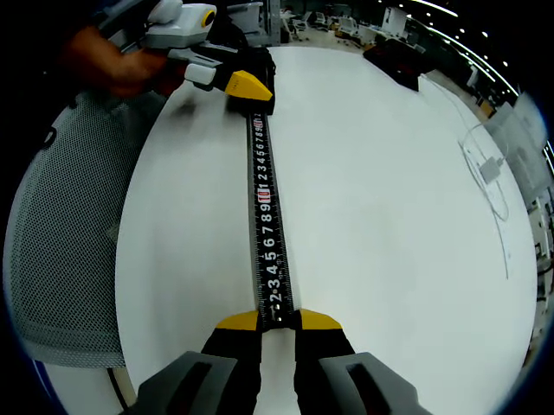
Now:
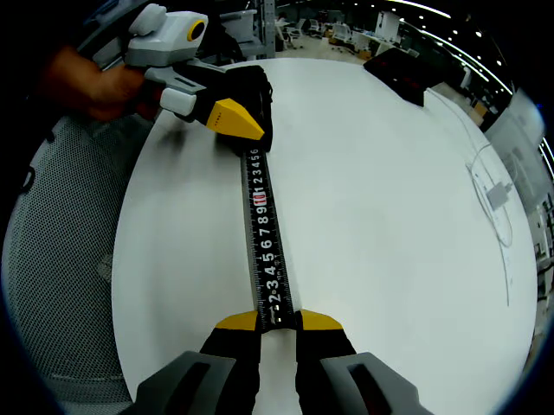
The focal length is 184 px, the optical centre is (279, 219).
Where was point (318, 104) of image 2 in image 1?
[318, 84]
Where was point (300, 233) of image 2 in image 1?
[297, 177]
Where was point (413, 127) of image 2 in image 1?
[406, 108]
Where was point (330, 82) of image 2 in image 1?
[330, 68]
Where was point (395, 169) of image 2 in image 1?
[385, 137]
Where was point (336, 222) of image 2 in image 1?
[329, 171]
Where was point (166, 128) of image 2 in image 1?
[177, 104]
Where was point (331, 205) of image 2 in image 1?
[324, 158]
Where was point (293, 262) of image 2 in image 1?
[289, 200]
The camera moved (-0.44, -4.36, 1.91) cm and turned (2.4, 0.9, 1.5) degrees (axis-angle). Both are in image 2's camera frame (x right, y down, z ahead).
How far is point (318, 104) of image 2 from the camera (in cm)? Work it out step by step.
Match in image 1: (318, 84)
Lens distortion: too large to triangulate
Depth ≈ 23.0 cm
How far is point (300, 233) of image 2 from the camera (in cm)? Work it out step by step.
Match in image 1: (297, 177)
Lens distortion: small
Corrected for the turn = (297, 177) rotated by (-2.4, -0.9, -1.5) degrees = (293, 185)
Parallax in y = 185 - 233 = -48 px
Pixels from centre = 185 - 219 = -34 px
Depth = (focal length * move down - pixels from centre * move ahead) / parallax = (184 * (-4.36) - (-34) * 1.91) / (-48) = (-802.24 - (-64.94)) / (-48) = -737.3 / (-48) = 15.4 cm
